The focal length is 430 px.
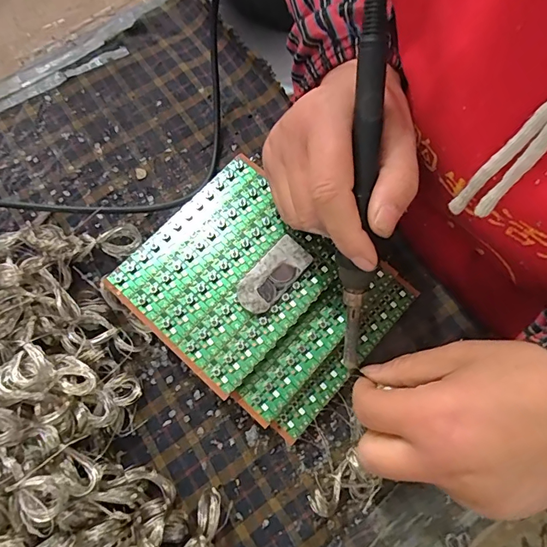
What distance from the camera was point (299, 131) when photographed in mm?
215

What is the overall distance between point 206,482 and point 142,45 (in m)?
0.33

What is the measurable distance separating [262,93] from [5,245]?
0.21m

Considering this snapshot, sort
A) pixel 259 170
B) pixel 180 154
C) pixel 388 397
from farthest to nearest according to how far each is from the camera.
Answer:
pixel 180 154 → pixel 259 170 → pixel 388 397

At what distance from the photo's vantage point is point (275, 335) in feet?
0.83

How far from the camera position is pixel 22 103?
0.33m

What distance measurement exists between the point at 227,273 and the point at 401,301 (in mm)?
114

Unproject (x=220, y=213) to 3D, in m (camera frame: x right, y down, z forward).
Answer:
(-0.035, -0.040, 0.281)

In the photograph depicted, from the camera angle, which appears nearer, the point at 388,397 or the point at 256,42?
the point at 388,397

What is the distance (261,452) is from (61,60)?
33.4cm

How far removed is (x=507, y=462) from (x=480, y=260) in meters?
0.14

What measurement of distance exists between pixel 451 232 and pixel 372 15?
0.15m

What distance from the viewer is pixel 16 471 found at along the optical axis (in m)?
0.20

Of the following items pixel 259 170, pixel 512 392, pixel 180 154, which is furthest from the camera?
pixel 180 154

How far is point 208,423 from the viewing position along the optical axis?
264 millimetres

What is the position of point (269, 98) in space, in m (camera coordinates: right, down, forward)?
(-0.003, -0.138, 0.336)

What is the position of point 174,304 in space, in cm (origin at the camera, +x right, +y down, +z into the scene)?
(-6.0, 1.9, 26.2)

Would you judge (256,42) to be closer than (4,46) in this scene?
No

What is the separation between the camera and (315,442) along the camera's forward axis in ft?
0.86

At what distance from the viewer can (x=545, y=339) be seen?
19.9 cm

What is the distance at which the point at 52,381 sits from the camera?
229 millimetres

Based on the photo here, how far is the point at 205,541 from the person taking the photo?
0.23 m

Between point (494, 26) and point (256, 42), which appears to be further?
point (256, 42)
